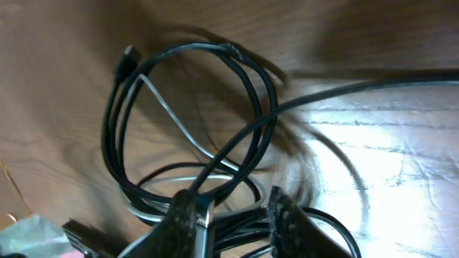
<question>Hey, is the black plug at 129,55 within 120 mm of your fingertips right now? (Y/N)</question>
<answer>N</answer>
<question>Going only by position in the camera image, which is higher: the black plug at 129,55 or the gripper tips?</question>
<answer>the black plug at 129,55</answer>
